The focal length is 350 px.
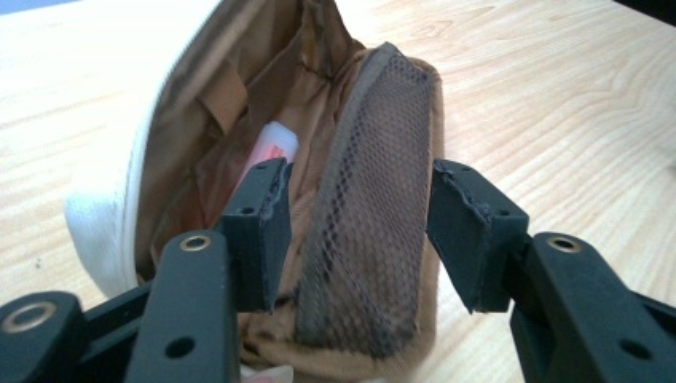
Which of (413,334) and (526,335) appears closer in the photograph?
(526,335)

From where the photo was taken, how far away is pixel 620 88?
12.35 inches

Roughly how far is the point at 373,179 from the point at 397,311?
0.06 metres

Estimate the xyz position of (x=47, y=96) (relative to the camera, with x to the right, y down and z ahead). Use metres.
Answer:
(-0.222, -0.073, 0.262)

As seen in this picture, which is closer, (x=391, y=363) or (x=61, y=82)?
(x=391, y=363)

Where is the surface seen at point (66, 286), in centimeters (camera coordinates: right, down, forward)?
(-13.9, 4.8, 17.5)

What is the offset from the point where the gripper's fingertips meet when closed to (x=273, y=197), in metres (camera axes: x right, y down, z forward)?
(-0.022, 0.006, -0.018)

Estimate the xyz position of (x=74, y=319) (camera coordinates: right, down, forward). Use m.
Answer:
(-0.044, 0.021, 0.057)

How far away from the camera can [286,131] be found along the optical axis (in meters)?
0.23

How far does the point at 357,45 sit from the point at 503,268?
20.9cm

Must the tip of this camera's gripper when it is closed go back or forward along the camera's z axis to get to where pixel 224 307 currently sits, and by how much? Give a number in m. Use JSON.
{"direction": "back", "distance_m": 0.050}

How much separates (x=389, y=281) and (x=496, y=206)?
70mm

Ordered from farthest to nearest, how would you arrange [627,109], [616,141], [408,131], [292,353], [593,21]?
1. [593,21]
2. [627,109]
3. [616,141]
4. [408,131]
5. [292,353]

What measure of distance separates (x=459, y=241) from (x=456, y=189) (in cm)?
1.4

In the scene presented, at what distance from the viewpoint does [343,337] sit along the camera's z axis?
0.412 feet

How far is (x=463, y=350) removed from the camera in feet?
0.55

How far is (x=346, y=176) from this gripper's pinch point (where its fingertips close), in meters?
0.05

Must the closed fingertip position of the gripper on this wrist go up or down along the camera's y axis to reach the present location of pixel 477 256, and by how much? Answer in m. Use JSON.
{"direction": "down", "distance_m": 0.020}

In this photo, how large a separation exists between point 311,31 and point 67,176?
189mm

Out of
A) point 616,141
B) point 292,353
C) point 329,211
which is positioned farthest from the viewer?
point 616,141

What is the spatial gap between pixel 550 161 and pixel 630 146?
7.6 cm

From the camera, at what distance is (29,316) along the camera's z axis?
5.7 cm

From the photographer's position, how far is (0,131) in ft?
0.78

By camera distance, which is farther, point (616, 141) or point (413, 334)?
point (616, 141)

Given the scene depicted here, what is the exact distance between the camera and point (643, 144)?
0.27m

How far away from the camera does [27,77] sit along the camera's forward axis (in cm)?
27.4

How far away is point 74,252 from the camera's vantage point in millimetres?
186
